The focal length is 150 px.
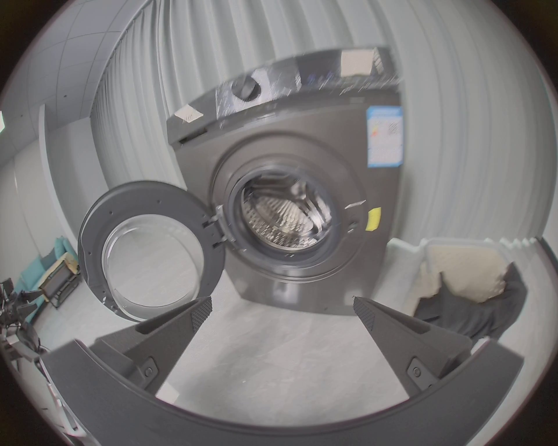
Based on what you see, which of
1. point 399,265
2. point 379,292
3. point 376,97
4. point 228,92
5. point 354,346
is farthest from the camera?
point 399,265

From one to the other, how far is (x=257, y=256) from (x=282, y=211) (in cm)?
28.6

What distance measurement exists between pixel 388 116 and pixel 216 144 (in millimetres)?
380

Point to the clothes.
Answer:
(470,316)

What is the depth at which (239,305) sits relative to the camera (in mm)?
718

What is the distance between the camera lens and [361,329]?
1.603 feet

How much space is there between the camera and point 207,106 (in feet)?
0.938

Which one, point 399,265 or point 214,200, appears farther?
point 399,265

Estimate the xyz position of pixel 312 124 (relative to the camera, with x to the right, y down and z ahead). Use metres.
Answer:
(0.064, -0.190, 0.255)

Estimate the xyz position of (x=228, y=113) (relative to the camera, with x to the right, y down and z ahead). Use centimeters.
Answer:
(-11.1, -24.2, 27.8)

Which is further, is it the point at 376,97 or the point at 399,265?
the point at 399,265

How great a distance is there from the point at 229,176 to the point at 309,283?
16.50 inches

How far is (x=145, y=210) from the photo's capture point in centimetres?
30.3

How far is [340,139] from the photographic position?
0.837ft

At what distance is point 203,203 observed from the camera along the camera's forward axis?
419 mm

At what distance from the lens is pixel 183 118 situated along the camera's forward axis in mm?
318

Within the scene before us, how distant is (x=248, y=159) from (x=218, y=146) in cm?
8.7

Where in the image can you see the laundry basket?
(460,250)

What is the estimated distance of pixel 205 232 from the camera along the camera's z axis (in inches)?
16.65
